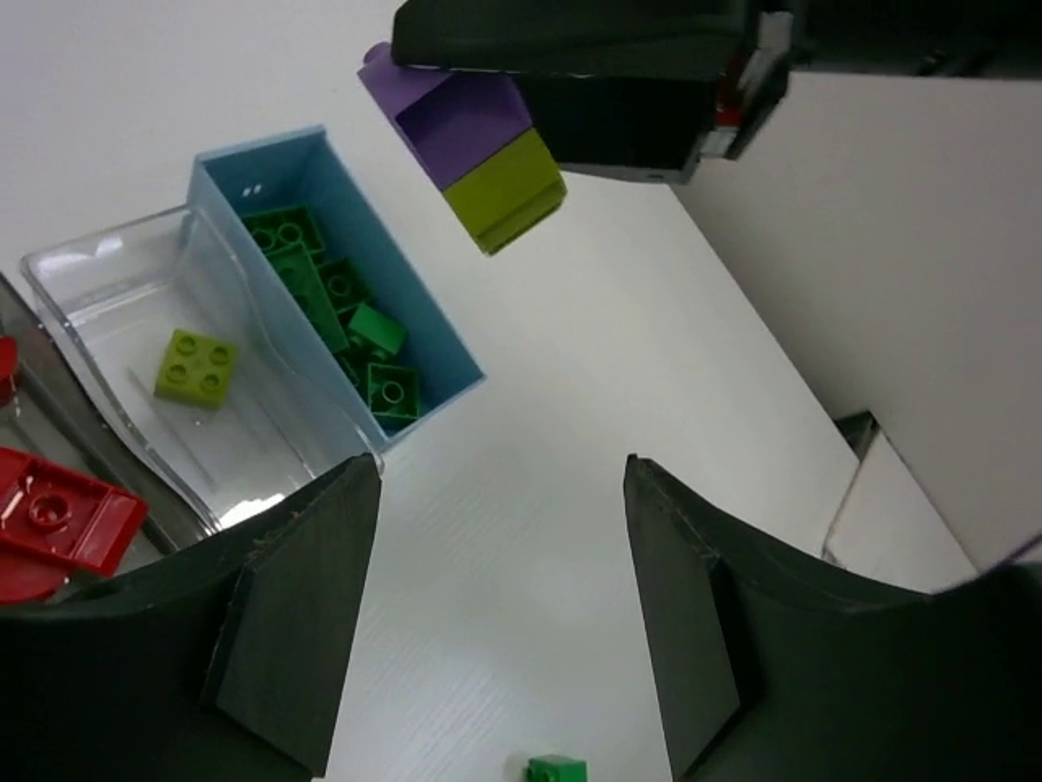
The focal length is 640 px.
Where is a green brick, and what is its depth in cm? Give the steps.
Position in the image: (515, 188)
Endpoints: (464, 224), (553, 161)
Size in pixels = √((553 − 464)² + (224 − 161)²) = 109 px
Real size ≈ 3.1 cm
Depth = focal length × real size ÷ size in pixels = 640 × 3.1 ÷ 109 = 18.2 cm
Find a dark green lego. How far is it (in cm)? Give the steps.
Position in the image: (290, 261)
Endpoints: (284, 249), (346, 347)
Size in pixels = √((346 − 284)² + (347 − 249)²) = 116 px
Real size ≈ 6.5 cm
Depth = focal length × real size ÷ size in pixels = 640 × 6.5 ÷ 116 = 35.9 cm
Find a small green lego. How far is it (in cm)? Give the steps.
Position in the image: (197, 365)
Endpoints: (186, 403), (205, 336)
Size in pixels = √((205 − 186)² + (403 − 336)²) = 70 px
Real size ≈ 3.6 cm
Depth = focal length × real size ÷ size in pixels = 640 × 3.6 ÷ 70 = 32.9 cm
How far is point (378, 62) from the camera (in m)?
0.16
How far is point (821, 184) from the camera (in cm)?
60.1
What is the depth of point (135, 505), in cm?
26.3
